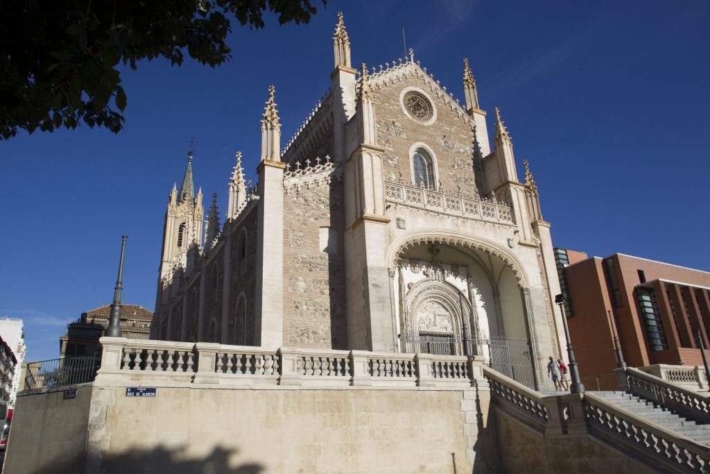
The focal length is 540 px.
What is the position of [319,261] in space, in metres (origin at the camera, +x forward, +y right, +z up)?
(19.30, -1.28, -0.87)

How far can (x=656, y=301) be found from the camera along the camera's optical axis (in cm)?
3038

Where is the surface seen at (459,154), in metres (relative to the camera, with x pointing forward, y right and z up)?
(25.44, 4.95, 3.91)

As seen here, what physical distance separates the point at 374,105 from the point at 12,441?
17224 mm

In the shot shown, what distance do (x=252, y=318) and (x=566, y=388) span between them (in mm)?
12139

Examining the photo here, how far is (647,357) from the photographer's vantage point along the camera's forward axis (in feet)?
95.8

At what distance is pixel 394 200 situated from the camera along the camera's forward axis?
20188 millimetres

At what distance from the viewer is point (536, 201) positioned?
2547 centimetres

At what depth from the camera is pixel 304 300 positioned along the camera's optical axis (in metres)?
18.3

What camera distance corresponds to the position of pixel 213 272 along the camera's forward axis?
2658cm

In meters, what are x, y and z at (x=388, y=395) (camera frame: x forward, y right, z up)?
(13.14, 0.82, -3.87)

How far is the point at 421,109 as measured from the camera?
25.3 metres

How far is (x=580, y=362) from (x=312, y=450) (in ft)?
82.7

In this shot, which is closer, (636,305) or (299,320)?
(299,320)

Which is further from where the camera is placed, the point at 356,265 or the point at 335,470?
the point at 356,265

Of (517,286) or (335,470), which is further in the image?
(517,286)

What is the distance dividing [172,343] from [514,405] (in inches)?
349

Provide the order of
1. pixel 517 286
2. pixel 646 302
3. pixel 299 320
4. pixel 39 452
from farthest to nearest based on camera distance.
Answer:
pixel 646 302 > pixel 517 286 > pixel 299 320 > pixel 39 452

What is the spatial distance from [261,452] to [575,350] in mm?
26208

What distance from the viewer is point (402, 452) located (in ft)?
42.0

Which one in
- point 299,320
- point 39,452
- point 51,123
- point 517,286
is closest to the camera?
point 51,123

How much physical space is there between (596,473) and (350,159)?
13.5 metres

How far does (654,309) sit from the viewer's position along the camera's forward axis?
30422mm
